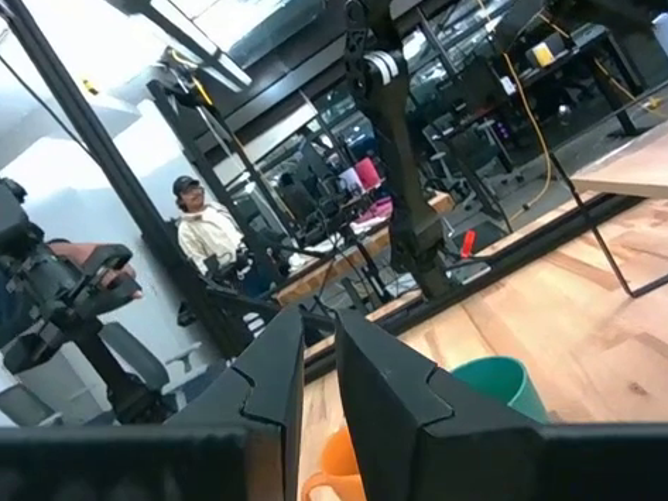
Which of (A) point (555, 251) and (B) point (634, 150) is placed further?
(A) point (555, 251)

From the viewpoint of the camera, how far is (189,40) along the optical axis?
305.4cm

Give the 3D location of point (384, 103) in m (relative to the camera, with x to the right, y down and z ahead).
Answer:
(0.067, -0.197, 0.628)

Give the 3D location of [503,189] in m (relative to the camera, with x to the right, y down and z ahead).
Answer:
(1.672, -0.606, 4.775)

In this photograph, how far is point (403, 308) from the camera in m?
0.833

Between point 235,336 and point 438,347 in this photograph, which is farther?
point 235,336

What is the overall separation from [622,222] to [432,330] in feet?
1.012

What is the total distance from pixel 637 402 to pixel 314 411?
1.383ft

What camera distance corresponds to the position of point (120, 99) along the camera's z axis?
399.4cm

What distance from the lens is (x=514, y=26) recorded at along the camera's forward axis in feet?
1.374

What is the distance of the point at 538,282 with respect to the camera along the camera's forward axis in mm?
673

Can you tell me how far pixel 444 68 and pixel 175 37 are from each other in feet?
8.528

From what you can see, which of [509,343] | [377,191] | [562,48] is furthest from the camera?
[562,48]

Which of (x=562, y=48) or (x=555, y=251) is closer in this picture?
(x=555, y=251)

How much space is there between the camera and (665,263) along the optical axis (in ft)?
1.793

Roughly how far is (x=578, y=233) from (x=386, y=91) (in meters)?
0.382

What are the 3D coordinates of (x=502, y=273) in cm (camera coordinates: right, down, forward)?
(26.7, 3.6, 76.8)

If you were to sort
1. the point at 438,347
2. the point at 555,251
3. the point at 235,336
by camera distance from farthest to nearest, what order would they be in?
the point at 235,336 > the point at 555,251 > the point at 438,347

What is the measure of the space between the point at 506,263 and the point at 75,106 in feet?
2.529

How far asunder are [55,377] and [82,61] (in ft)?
7.923

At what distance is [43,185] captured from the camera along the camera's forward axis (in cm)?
375.4

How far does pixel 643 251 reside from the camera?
0.595 meters

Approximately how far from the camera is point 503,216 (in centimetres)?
417.4
